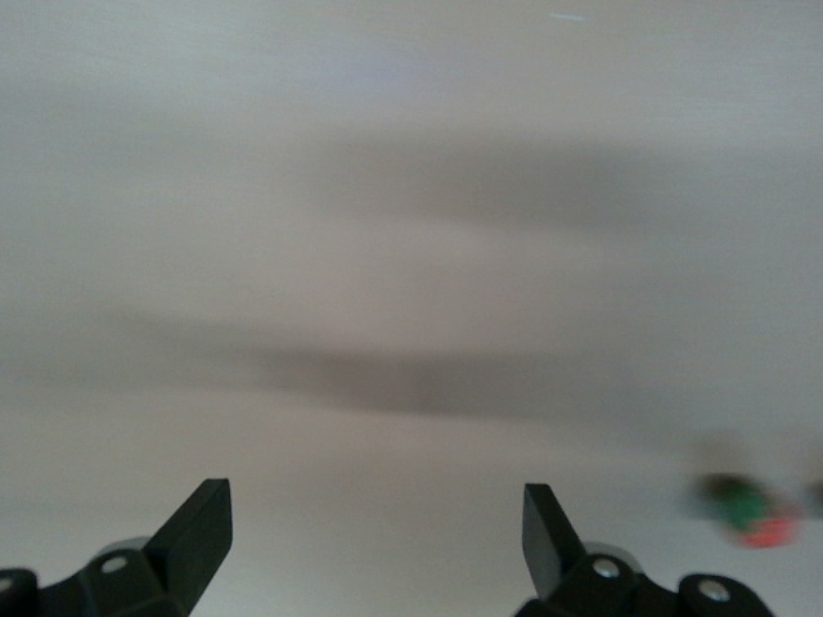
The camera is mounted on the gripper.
fingers to the blurred red-and-green berry at (x=752, y=514) forward along the tool axis (inches): 3.5
the blurred red-and-green berry at (x=752, y=514) lateral side relative to the gripper: right
gripper-frame up/down to the blurred red-and-green berry at (x=752, y=514) (inches; positive means up): -2.4
